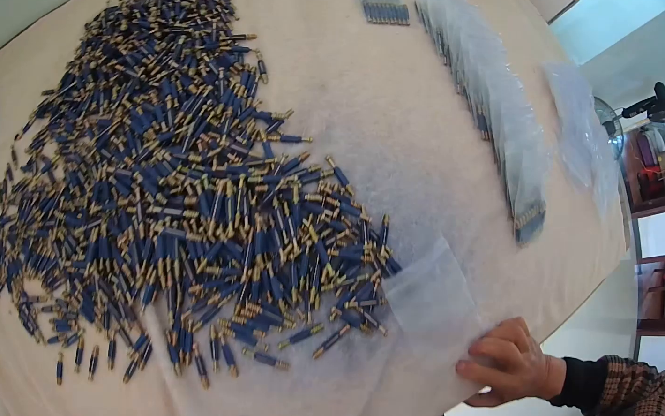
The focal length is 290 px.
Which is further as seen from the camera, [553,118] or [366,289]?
[553,118]

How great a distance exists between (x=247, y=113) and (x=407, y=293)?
0.675 ft

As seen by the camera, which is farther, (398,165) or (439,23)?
(439,23)

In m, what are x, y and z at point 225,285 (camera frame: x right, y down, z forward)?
(-0.082, 0.059, 0.204)

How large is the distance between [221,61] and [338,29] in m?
0.139

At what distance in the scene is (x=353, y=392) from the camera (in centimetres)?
20.7

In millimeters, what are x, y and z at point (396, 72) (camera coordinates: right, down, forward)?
(73, -151, 291)

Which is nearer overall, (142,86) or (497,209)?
(142,86)

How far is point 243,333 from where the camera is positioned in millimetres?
202

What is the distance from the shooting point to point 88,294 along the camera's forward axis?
0.169 m

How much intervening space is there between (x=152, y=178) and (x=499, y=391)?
0.385m

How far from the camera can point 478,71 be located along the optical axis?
0.859 feet

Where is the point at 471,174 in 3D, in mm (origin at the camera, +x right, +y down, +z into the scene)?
(149, -37, 283)

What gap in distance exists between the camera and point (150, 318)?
179 millimetres

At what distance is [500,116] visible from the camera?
25.4 centimetres

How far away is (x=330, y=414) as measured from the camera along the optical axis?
0.198m

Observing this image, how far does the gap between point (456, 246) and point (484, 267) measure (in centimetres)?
4.4

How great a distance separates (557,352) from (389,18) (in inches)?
19.81

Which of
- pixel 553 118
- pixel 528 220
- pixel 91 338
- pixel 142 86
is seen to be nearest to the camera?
pixel 91 338

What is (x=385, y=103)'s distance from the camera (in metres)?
0.278

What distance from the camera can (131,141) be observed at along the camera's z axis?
0.668 ft

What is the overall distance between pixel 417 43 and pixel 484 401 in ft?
1.404

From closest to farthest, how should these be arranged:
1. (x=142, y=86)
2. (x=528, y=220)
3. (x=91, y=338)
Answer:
1. (x=91, y=338)
2. (x=142, y=86)
3. (x=528, y=220)
